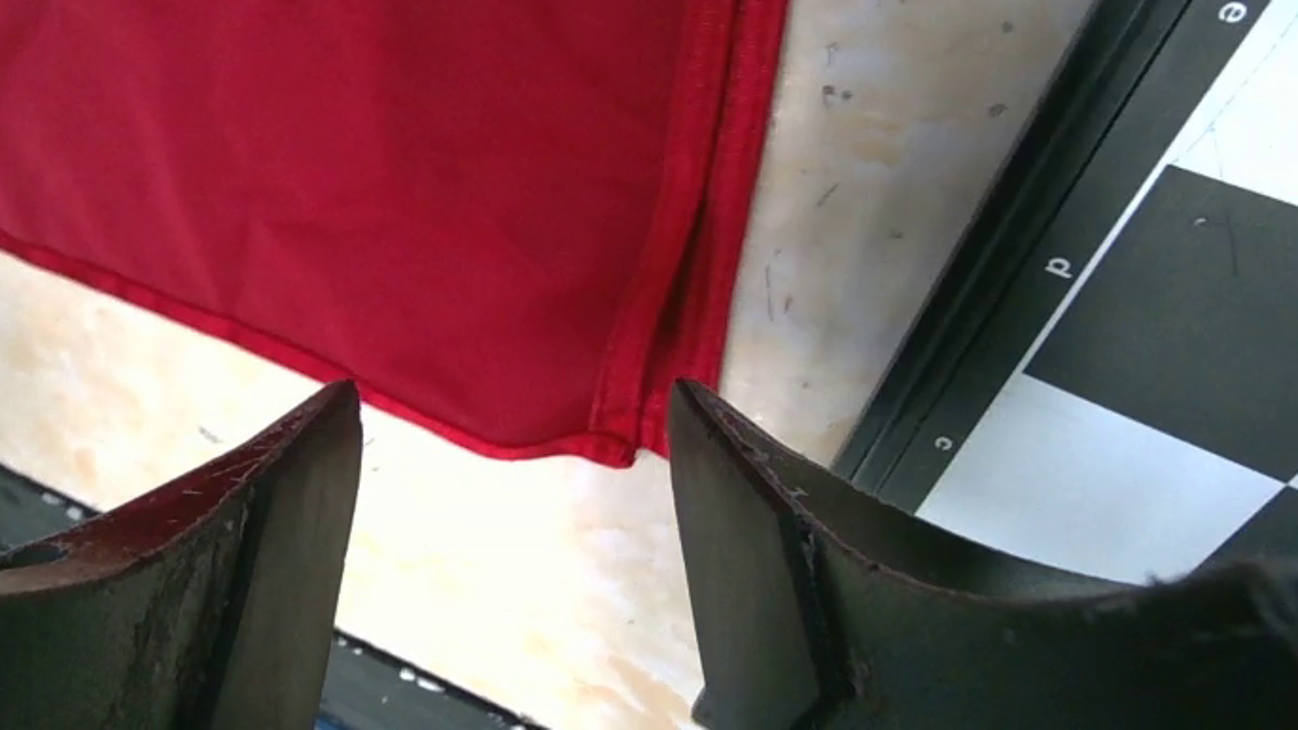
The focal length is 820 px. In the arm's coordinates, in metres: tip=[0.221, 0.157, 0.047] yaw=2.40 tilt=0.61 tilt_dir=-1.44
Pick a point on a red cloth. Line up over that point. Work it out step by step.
Red cloth: at (326, 76)
Spot straight below the gripper: (595, 307)
Error right in the picture ≈ -0.067 m
Error up in the picture ≈ 0.043 m
Picture right, in the arm's axes = (cos(yaw), sin(yaw)) = (cos(2.40), sin(2.40)) = (-0.737, 0.675)
Picture up, in the arm's axes = (-sin(yaw), cos(yaw)) = (-0.675, -0.737)
Move = error right · picture right + error up · picture up = -0.067 · (-0.737, 0.675) + 0.043 · (-0.675, -0.737) = (0.020, -0.077) m
New position = tip + move = (0.221, 0.157) + (0.020, -0.077) = (0.241, 0.080) m
Length of the move = √(0.020² + (-0.077)²) = 0.080 m
Lined up before the move (within 0.02 m)? 0.080 ≥ 0.02, so no
